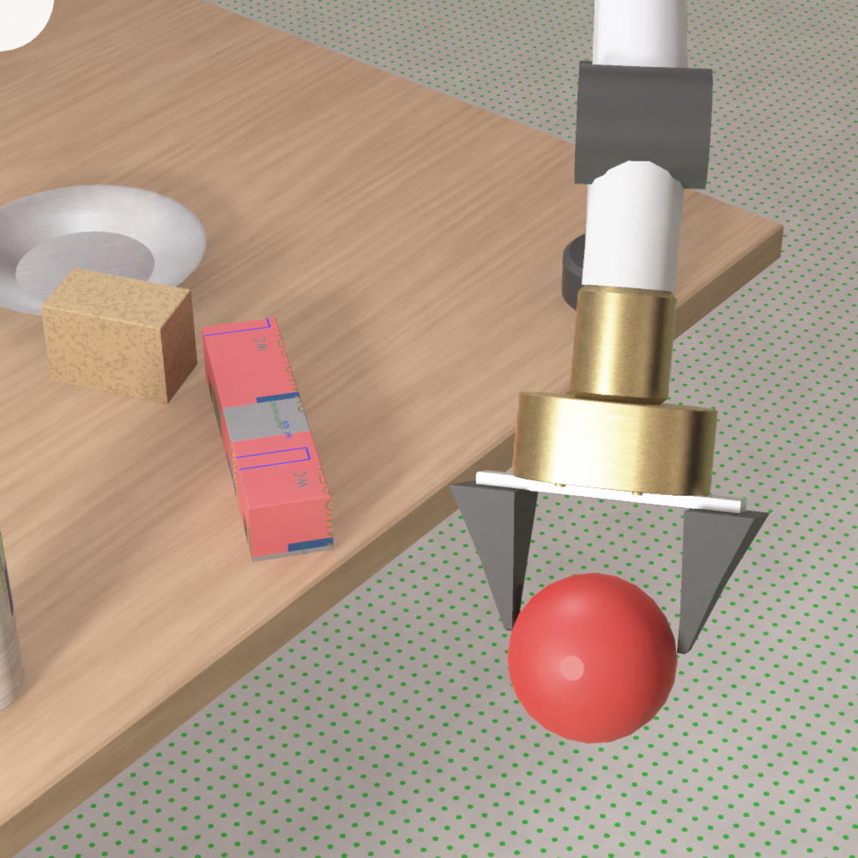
In this photo, of the plate at pixel (93, 240) and the point at (220, 61), the more distant one is the point at (220, 61).
The box at pixel (120, 335) has a depth from the camera of 1.3 meters.
From the look of it, the point at (577, 262) is 1.4 meters from the camera.
The distance from the camera to the point at (300, 51) is 1.7 meters.
Relative to the camera, the point at (121, 322) sits at a depth of 1.3 meters.
From the lens, the point at (24, 279) is about 1.4 meters away.
The real-world distance between the plate at pixel (93, 240) and the box at pixel (120, 335) is approximately 0.2 meters.
Between the point at (480, 129) and the point at (249, 833), the one lying at greater depth is the point at (249, 833).
